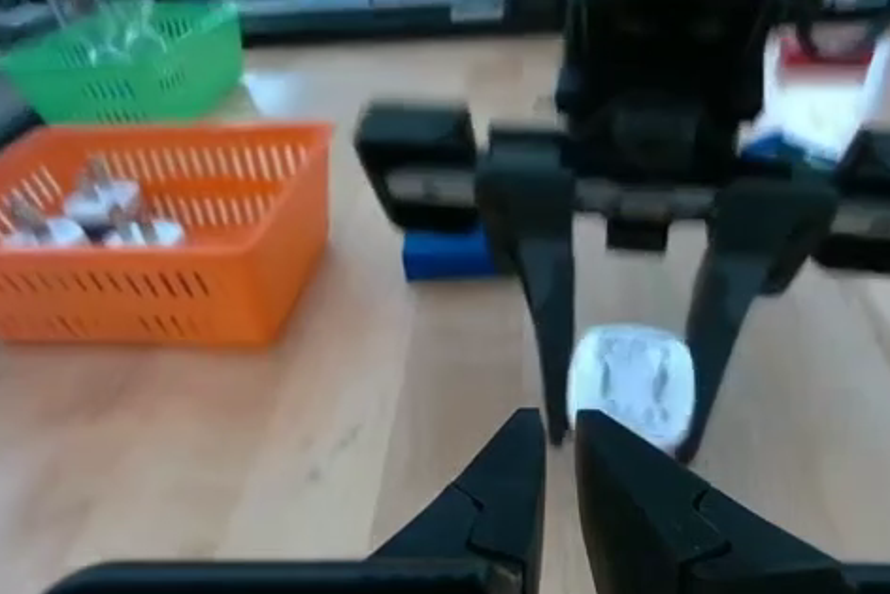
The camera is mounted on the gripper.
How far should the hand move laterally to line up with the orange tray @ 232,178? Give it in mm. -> 144 mm left
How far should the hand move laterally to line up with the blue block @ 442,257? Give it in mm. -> 36 mm left
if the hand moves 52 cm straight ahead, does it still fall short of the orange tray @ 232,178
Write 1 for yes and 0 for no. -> 0
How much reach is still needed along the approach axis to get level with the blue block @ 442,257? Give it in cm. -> 17.2 cm
